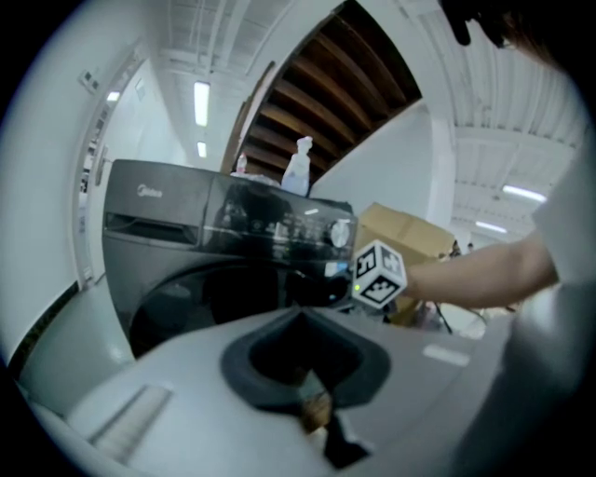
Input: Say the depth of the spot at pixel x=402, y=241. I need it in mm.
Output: 650 millimetres.
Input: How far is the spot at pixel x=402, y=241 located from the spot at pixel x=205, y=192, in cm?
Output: They're about 84.4 centimetres apart.
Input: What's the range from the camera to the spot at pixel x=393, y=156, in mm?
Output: Its depth is about 1281 millimetres.
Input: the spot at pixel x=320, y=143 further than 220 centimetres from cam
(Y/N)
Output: N.
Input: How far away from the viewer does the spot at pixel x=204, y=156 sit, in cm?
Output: Close to 362.1 centimetres.
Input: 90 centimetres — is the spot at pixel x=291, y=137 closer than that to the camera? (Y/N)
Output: N.
